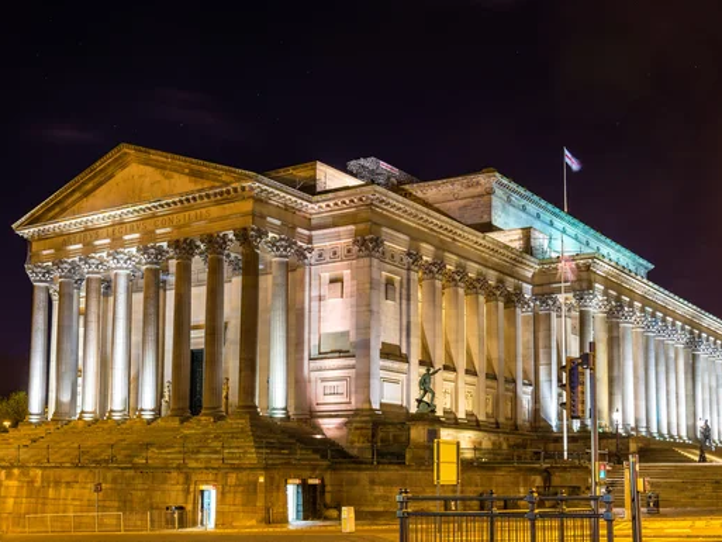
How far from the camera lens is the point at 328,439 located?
56.4 metres

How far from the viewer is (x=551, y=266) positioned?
76469 millimetres

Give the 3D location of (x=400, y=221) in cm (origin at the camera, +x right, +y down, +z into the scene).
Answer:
(221, -276, 6157)

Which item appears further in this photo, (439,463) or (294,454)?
(294,454)

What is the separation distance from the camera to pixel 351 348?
58136mm

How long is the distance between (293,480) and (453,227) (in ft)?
81.2

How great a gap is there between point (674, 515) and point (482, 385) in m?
23.2

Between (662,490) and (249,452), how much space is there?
22.3 m

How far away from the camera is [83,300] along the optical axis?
6947 cm

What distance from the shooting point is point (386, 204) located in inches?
2351

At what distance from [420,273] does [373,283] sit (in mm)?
7301

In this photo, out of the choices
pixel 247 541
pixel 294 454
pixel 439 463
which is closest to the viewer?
pixel 439 463

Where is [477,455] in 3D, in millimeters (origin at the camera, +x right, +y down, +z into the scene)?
(6815, 10754, 63984)

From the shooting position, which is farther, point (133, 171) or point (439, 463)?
point (133, 171)

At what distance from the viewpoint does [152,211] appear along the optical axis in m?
59.4

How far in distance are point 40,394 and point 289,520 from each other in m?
24.7

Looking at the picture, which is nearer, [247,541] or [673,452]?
[247,541]

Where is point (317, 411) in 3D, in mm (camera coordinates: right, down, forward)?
(-2321, 7492, 58501)

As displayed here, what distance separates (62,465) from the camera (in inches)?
2027

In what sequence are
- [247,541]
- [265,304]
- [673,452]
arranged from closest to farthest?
[247,541] → [265,304] → [673,452]

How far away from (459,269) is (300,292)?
39.8 ft

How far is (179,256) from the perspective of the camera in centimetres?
5800

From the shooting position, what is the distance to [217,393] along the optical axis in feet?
181
